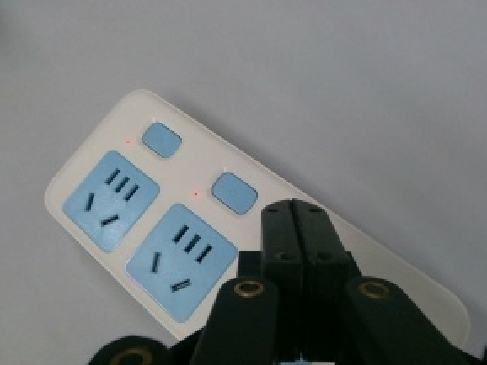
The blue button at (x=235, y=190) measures 1.1 centimetres across.
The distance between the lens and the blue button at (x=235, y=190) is 14.2 centimetres.
